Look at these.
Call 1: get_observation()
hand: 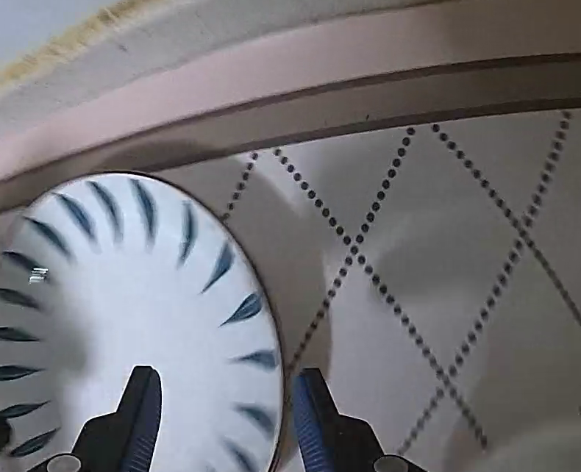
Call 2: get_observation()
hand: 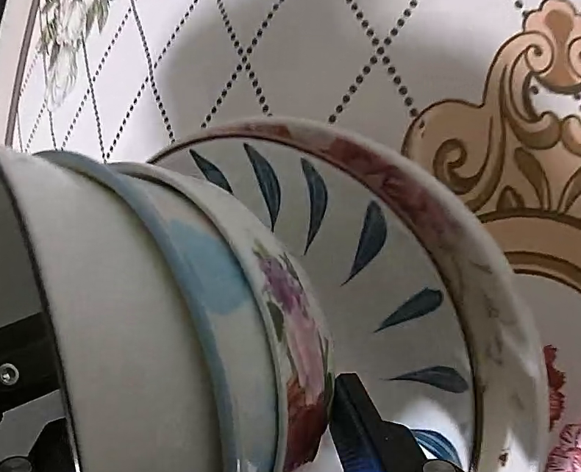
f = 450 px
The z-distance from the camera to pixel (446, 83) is 13.7 cm.
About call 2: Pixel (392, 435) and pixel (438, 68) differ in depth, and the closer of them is pixel (392, 435).
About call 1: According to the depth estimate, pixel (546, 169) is 15.5 cm from the camera.
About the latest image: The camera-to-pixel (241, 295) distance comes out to 8.1 cm.
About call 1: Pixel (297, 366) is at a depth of 17.7 cm.
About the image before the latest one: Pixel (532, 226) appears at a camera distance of 15.5 cm.
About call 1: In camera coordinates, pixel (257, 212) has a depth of 19.1 cm.
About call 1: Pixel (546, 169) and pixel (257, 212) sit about 12.1 cm from each other.
